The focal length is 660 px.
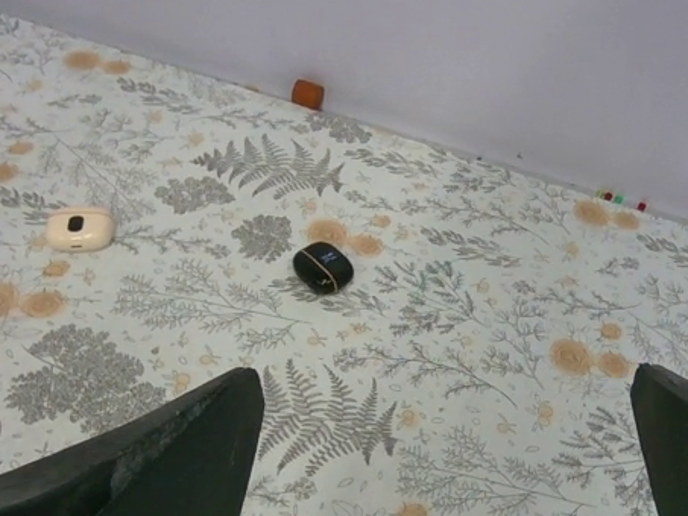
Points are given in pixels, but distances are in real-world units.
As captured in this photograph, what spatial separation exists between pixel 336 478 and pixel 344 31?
18.89 inches

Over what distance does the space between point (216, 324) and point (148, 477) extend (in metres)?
0.491

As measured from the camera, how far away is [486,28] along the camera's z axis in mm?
670

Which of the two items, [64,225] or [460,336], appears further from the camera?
[64,225]

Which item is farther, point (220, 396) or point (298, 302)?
point (298, 302)

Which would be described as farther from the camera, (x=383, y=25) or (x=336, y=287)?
(x=383, y=25)

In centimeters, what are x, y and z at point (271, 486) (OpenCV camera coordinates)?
(-5.2, 16.8, 48.6)

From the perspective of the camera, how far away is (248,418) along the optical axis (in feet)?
0.466

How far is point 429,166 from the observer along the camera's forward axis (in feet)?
2.428

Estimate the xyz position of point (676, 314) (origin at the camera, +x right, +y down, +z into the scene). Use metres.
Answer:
(0.330, 0.055, 0.608)

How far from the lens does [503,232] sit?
2.210ft

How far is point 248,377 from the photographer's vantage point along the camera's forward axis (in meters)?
0.144

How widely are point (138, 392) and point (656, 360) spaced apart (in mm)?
449

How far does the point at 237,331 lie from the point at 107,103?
1.138ft

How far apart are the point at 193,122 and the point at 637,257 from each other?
1.654 feet

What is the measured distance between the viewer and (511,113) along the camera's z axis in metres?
0.726

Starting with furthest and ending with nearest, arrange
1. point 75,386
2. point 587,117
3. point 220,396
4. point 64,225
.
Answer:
1. point 587,117
2. point 64,225
3. point 75,386
4. point 220,396

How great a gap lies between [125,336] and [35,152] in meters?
0.256

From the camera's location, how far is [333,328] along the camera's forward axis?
58.3 centimetres

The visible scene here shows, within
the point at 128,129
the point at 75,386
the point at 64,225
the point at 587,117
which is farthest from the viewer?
the point at 128,129

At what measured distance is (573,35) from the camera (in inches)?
25.11

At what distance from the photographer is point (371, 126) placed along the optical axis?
790mm

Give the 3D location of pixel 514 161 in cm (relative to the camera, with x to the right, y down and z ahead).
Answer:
(20.0, -11.3, 75.9)
